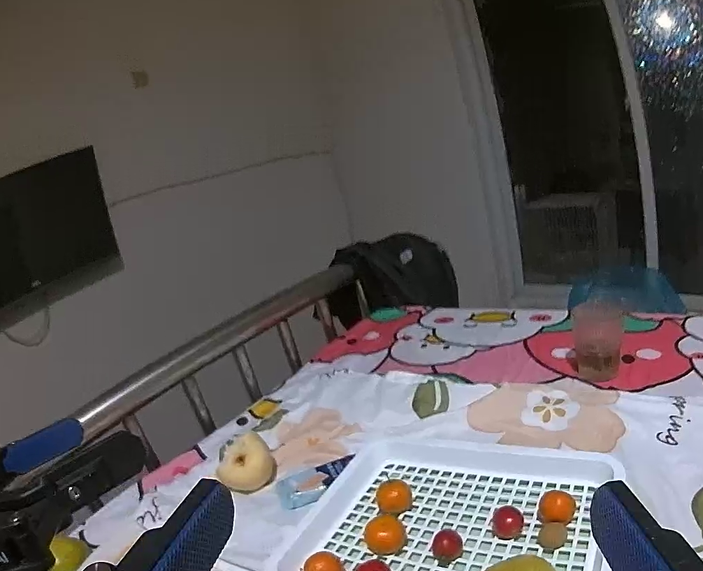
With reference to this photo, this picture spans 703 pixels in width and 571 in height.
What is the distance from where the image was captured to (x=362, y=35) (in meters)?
2.20

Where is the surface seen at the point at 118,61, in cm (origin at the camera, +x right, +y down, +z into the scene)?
(-109.0, -107.4, 157.7)

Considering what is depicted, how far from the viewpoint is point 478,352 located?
774 millimetres

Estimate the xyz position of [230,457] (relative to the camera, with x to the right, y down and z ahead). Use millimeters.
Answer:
(-169, 223, 528)

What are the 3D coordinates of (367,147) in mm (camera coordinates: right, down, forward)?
(75, -814, 2440)

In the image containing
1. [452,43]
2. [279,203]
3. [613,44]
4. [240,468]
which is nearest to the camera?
[240,468]

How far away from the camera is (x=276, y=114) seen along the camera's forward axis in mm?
2283

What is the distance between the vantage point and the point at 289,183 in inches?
92.65

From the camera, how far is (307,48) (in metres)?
2.42

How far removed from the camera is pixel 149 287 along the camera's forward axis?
1744 mm

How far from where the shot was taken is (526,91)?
74.69 inches

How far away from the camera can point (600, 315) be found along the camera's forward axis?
1.838 ft

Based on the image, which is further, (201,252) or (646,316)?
(201,252)

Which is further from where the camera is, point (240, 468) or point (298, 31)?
point (298, 31)

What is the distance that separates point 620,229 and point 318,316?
5.280ft

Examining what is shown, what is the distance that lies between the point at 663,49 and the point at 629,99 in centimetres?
32.2

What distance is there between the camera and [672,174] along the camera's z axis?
4.933ft

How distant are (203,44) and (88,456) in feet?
7.64

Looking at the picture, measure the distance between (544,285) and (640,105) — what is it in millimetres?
1122

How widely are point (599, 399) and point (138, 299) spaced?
1.74m

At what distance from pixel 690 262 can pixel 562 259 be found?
69.6 cm

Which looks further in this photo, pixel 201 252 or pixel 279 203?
pixel 279 203

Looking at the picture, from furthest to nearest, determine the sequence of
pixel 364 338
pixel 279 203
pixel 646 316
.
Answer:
pixel 279 203 → pixel 364 338 → pixel 646 316
